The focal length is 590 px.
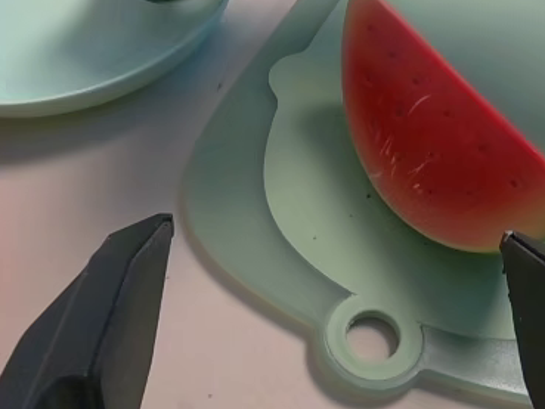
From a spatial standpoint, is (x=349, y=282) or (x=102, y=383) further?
(x=349, y=282)

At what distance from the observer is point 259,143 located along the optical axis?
269mm

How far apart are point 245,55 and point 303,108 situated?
53 mm

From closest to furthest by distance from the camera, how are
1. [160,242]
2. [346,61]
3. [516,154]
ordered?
[160,242] → [516,154] → [346,61]

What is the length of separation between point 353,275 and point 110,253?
5.44 inches

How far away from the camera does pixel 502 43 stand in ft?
0.975

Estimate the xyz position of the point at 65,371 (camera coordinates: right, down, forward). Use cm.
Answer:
(-2.8, 2.2, 7.8)

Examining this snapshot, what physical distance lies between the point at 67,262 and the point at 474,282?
0.163 metres

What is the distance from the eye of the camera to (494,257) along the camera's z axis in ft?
0.742

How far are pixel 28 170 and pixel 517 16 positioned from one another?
261 millimetres

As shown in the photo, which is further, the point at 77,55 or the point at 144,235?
the point at 77,55

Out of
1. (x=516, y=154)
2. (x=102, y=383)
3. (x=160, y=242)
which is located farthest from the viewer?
(x=516, y=154)

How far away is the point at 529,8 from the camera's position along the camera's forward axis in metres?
0.313

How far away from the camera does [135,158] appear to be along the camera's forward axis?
271 millimetres

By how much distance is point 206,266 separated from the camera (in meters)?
0.236

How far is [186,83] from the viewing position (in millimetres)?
299

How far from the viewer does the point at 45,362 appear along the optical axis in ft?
0.261

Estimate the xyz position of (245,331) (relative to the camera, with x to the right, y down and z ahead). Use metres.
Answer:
(-0.010, 0.048, 0.219)

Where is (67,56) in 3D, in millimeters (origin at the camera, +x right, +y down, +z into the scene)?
(-108, -78, 311)

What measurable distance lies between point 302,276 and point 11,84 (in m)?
0.184

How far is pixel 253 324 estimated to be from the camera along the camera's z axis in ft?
0.724

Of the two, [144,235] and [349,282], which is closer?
[144,235]

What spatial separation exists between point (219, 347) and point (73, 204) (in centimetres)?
9.6
